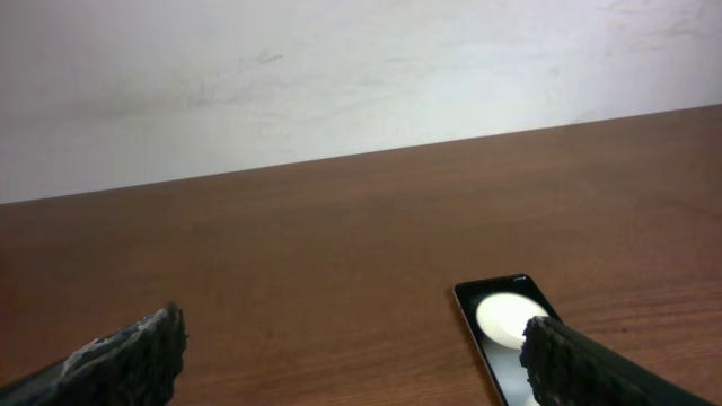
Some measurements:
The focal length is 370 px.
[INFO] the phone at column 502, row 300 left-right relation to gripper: right
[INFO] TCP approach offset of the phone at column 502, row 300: 168 millimeters
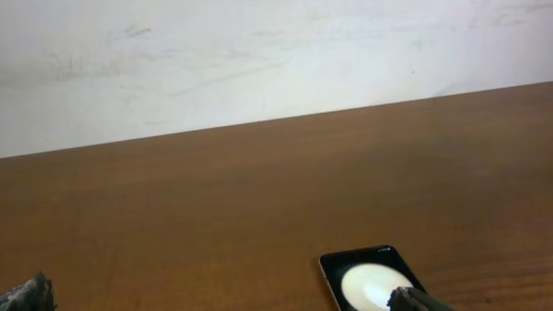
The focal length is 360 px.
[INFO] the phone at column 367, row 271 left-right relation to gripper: right
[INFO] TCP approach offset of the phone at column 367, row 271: 168 millimeters
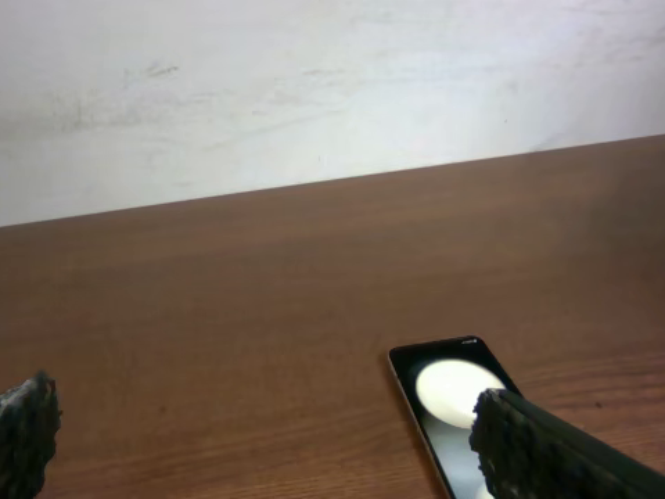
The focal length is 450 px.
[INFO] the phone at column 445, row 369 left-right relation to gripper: right
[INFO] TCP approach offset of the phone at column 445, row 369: 168 millimeters
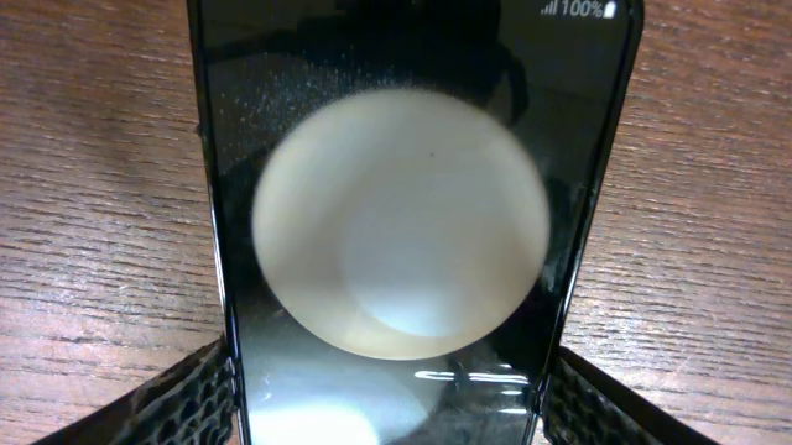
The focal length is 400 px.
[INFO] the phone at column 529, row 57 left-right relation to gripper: right
